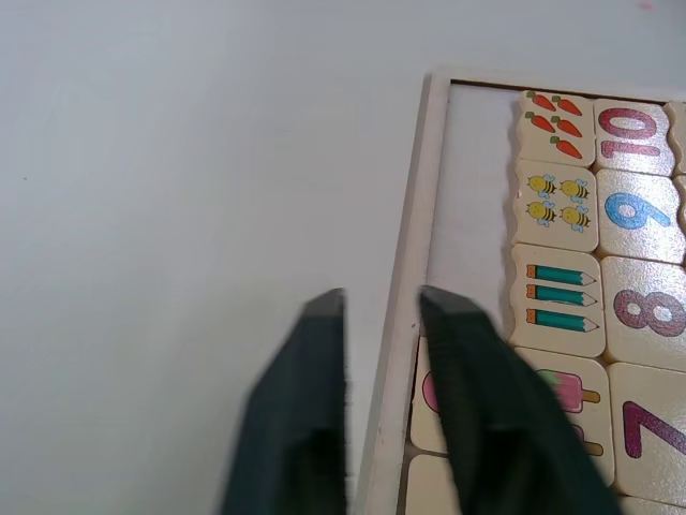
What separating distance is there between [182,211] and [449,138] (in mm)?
110

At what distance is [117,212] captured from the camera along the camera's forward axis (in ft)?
0.54

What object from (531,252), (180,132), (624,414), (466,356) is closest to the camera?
(466,356)

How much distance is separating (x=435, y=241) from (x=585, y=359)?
0.196 feet

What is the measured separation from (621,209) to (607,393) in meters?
0.07

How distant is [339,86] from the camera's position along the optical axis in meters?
0.19

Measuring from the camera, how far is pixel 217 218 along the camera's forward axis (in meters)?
0.16

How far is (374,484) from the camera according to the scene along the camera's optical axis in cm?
11.7

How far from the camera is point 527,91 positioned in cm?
17.8

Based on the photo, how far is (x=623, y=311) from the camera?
133 millimetres

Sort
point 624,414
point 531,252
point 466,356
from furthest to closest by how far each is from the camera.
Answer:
point 531,252, point 624,414, point 466,356

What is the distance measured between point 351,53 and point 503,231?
113 millimetres

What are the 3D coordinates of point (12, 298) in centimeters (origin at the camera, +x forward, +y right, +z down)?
(15.0, -11.9, 1.5)

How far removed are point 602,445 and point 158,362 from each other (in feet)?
0.45

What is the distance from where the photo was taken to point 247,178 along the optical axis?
0.554 feet

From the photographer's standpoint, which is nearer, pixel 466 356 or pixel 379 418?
pixel 466 356

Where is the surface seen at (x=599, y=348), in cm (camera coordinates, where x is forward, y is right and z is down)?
(12.8, 7.9, 2.8)

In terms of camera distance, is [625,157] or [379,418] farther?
[625,157]

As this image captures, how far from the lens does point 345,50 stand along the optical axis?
0.656 feet

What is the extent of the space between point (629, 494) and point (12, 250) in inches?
8.60

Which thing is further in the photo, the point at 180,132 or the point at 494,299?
the point at 180,132

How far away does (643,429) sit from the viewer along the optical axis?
11.8 centimetres

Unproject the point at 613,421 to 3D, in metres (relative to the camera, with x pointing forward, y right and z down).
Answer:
(0.119, 0.077, 0.047)
